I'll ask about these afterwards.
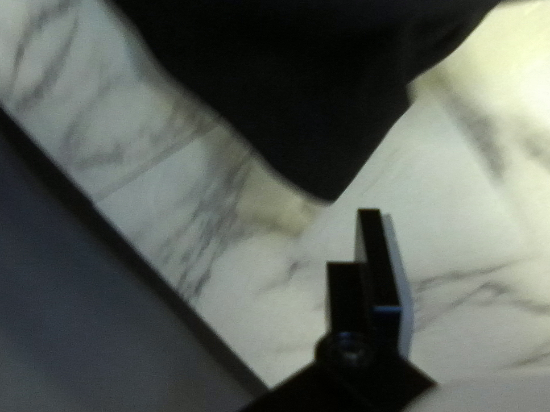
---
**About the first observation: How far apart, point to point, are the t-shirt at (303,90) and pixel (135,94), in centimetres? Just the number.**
7.4

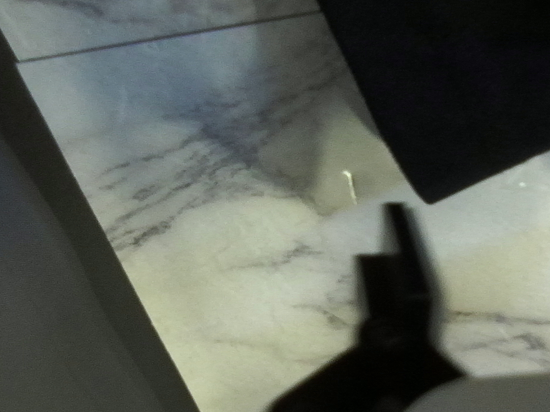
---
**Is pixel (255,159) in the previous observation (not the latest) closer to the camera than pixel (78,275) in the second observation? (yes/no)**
no

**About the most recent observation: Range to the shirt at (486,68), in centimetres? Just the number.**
13.1

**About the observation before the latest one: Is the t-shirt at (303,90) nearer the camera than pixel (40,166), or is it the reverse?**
t-shirt at (303,90)

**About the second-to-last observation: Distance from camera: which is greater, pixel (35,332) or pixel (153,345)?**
pixel (153,345)

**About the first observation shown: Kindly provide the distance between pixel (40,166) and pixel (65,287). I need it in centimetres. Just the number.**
5.3

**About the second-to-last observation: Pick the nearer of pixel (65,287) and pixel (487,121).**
pixel (487,121)

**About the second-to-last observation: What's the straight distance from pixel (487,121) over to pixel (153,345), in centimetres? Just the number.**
18.0

